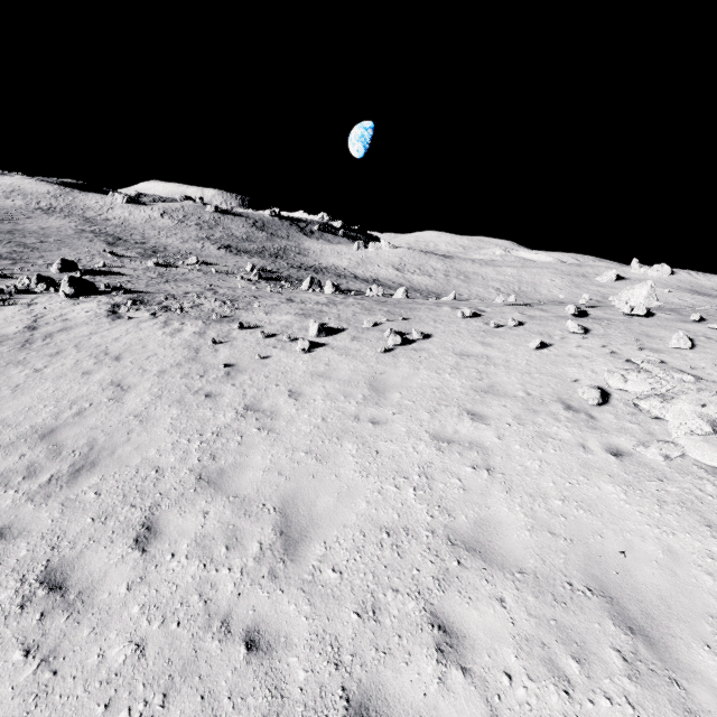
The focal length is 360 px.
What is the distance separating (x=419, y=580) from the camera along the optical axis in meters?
4.38

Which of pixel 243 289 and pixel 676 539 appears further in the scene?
pixel 243 289

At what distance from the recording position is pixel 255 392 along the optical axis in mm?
8727

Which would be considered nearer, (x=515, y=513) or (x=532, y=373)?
(x=515, y=513)

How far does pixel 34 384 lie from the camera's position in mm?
9242

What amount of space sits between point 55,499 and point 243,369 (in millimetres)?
5101

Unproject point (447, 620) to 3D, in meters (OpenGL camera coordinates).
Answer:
(0.99, -2.90, -3.97)

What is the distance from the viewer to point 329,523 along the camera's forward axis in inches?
203

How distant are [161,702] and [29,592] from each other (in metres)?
2.35

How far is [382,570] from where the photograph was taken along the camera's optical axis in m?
4.51

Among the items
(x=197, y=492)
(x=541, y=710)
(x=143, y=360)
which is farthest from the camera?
(x=143, y=360)

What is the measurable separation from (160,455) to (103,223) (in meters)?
87.7

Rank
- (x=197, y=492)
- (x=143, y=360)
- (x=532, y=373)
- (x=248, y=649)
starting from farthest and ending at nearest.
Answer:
1. (x=143, y=360)
2. (x=532, y=373)
3. (x=197, y=492)
4. (x=248, y=649)

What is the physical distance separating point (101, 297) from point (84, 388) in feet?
45.7

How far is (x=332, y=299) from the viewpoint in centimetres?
2150

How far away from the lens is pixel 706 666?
11.3 feet

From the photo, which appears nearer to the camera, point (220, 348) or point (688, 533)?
point (688, 533)

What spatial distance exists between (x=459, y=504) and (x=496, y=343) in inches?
262

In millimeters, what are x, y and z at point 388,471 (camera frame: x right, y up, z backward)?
(503, -1909, -6078)

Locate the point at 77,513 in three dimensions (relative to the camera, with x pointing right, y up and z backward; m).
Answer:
(-4.23, -2.34, -5.40)

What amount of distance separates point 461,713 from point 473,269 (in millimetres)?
81969

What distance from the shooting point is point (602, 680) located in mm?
3410

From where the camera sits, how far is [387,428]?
7121mm
